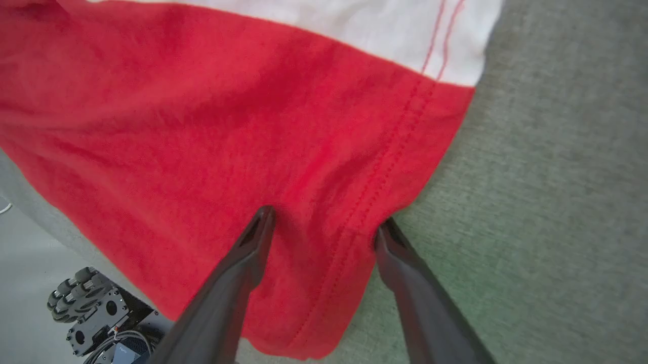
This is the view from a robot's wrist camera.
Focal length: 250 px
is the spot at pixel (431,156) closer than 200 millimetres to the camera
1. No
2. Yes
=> 2.
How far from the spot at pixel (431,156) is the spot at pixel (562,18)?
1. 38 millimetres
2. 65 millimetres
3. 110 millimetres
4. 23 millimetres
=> 2.
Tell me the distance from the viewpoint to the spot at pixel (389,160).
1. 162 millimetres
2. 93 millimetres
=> 2.
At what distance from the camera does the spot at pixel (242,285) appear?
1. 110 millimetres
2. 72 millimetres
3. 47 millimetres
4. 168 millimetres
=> 2.
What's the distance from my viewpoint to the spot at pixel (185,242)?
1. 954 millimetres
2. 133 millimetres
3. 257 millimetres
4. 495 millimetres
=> 2.
